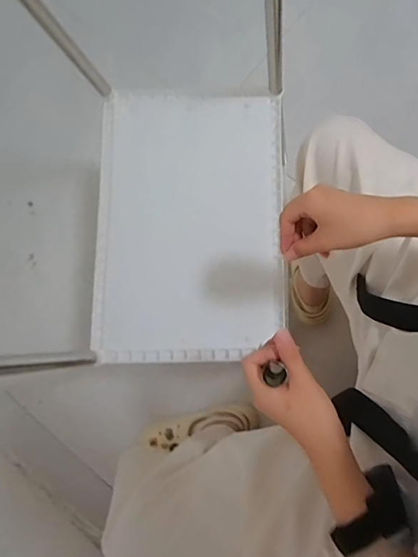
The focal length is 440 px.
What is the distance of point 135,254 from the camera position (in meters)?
0.671

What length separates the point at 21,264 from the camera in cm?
112.1

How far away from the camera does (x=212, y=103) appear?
701 mm

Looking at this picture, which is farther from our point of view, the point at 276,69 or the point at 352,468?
the point at 276,69

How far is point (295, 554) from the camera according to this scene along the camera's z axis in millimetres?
468

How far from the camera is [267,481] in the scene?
517 millimetres

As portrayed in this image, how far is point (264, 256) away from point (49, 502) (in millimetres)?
723

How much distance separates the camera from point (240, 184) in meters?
0.681

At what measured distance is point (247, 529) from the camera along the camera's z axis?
48.5 cm

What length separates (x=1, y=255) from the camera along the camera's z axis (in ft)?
3.716

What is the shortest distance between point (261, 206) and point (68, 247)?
58.6 cm

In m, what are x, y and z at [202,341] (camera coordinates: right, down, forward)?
(-0.003, 0.093, 0.665)

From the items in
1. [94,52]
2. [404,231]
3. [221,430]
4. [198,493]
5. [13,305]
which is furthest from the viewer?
[94,52]

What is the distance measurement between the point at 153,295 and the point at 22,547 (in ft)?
1.946

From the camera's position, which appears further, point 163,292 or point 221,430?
point 221,430

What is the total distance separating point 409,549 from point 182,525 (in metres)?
0.250

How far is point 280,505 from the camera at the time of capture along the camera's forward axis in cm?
49.8

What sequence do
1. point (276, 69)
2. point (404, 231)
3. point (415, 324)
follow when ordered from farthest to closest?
point (276, 69), point (415, 324), point (404, 231)

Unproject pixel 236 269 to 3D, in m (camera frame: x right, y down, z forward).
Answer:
(0.048, -0.015, 0.674)

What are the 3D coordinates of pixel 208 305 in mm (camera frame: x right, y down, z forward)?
(5, 39, 668)

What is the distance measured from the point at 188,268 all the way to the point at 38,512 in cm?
65.4

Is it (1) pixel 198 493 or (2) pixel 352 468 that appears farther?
(1) pixel 198 493

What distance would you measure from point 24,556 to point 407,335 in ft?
2.733
